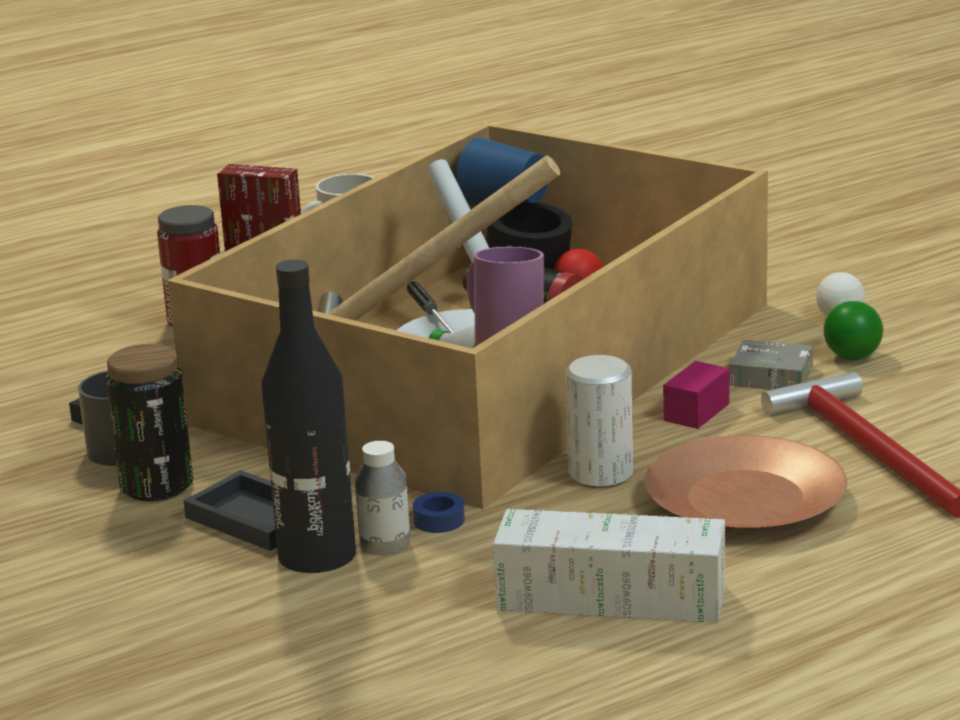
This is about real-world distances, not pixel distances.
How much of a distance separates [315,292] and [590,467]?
0.484 meters

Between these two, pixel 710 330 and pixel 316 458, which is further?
pixel 710 330

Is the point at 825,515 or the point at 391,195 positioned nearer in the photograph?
the point at 825,515

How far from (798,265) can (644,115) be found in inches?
25.52

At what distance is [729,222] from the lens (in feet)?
8.299

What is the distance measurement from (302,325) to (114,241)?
0.988m

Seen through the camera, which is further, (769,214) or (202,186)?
(202,186)

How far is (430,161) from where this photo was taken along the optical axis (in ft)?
8.845

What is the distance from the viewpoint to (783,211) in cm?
293.9

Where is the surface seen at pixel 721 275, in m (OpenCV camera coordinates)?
(0.278, -0.097, 2.539)

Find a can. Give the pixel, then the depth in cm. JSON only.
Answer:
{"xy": [599, 421], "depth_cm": 220.5}

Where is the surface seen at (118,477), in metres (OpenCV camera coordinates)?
(-0.372, 0.121, 2.273)

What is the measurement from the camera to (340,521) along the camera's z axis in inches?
82.63

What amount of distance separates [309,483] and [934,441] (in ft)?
2.214

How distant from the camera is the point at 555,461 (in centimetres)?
230.0

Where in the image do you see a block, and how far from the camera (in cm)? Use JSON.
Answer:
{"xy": [696, 394], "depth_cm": 233.7}

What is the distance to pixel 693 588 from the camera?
1980 millimetres

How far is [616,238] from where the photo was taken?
2735 mm

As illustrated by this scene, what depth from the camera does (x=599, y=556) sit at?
1985mm
